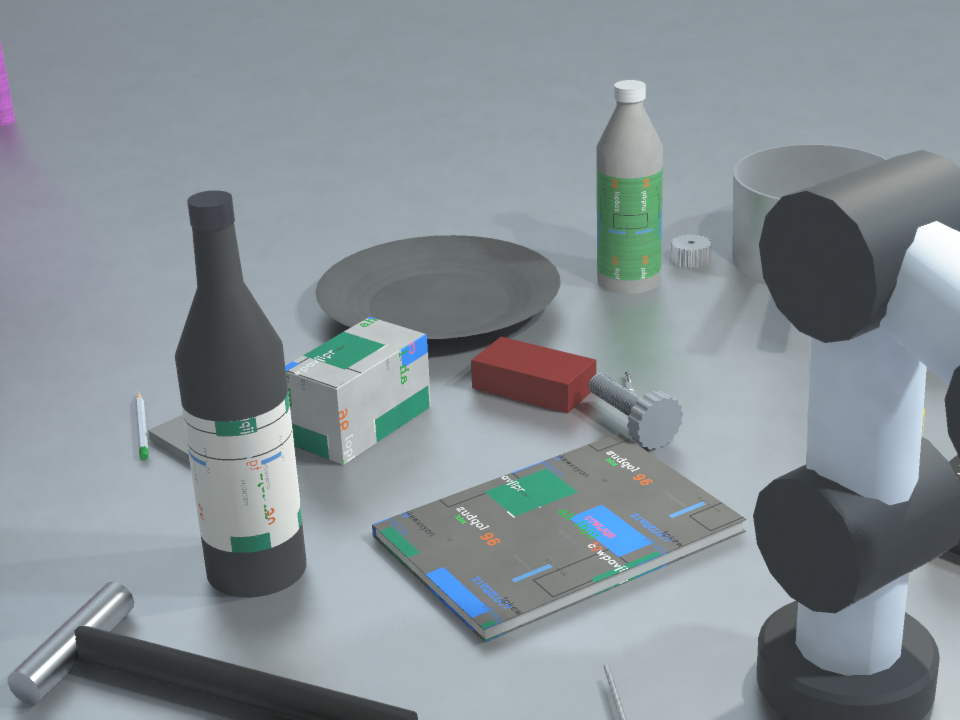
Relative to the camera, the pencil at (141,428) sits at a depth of 4.6 feet.
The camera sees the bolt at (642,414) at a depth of 4.3 feet.
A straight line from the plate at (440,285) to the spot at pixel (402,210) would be 0.7 feet long.
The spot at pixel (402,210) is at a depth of 6.0 feet.
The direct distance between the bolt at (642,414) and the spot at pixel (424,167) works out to 2.4 feet.
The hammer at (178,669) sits 3.5 feet from the camera.
